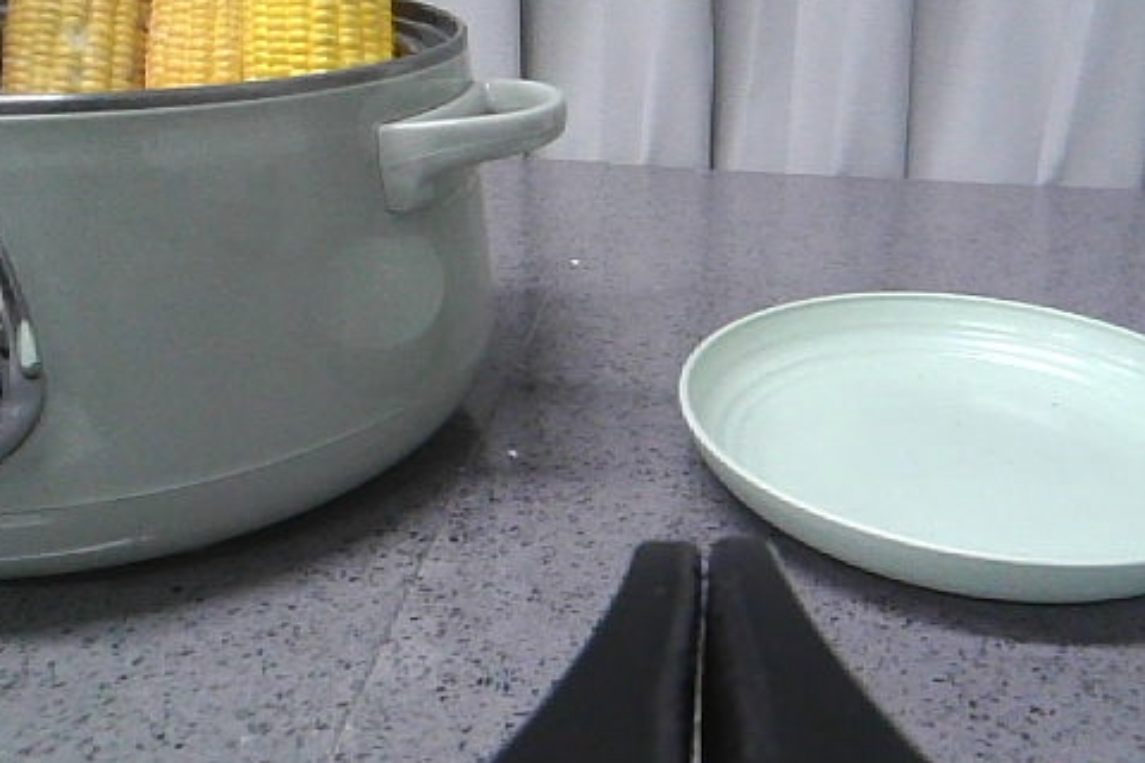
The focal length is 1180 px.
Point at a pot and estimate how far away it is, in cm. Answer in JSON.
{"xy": [218, 296], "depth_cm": 29.3}
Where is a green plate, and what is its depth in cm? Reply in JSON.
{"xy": [976, 447], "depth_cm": 41.1}
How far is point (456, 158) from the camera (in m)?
0.32
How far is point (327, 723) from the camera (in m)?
0.28
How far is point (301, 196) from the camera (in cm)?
30.4
